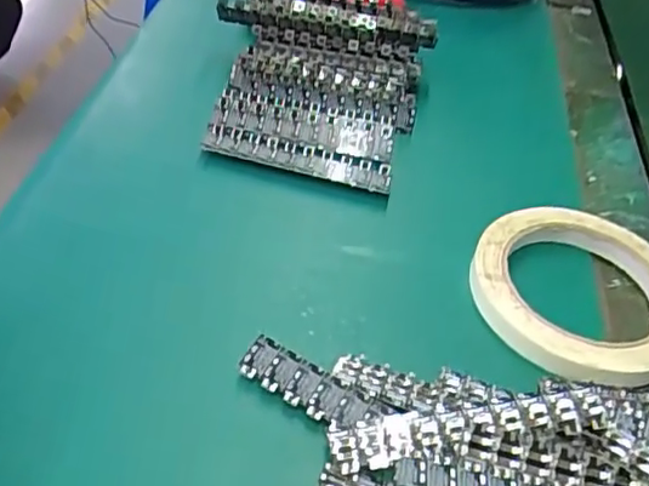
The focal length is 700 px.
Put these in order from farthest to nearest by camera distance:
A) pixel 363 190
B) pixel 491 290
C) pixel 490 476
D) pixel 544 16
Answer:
pixel 544 16
pixel 363 190
pixel 491 290
pixel 490 476

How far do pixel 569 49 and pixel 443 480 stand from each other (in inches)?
16.04

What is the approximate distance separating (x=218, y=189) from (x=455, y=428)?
19.3 centimetres

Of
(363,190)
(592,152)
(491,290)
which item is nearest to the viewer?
(491,290)

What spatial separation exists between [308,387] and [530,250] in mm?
154

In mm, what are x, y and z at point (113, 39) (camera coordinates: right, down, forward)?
(-474, -457, 1535)

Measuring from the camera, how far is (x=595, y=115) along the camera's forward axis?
0.48m

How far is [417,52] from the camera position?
471mm

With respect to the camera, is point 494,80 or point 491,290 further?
point 494,80

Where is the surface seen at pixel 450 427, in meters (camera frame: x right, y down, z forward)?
(0.048, 0.071, 0.272)

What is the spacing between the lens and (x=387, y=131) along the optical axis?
1.355 ft

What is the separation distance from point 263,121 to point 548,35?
26.9cm

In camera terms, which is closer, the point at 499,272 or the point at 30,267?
the point at 499,272

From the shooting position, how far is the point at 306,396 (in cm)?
28.2

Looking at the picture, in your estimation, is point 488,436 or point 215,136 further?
point 215,136

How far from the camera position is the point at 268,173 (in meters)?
0.39

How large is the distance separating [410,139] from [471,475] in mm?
240

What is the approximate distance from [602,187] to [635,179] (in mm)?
24

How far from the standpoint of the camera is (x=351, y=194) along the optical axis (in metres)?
0.39

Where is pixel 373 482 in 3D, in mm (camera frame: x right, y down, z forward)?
(18, 89, 260)

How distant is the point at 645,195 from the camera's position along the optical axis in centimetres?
42.6

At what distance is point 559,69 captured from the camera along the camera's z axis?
20.61 inches

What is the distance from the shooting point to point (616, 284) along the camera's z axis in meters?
0.37
